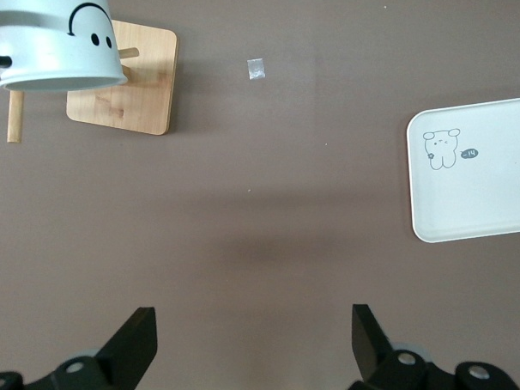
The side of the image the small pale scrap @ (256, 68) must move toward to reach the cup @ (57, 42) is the left.
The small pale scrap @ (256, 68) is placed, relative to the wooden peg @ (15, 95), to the right in this shot.
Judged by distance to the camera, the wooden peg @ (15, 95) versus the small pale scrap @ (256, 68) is closer.
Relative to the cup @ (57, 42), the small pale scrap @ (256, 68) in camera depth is farther.
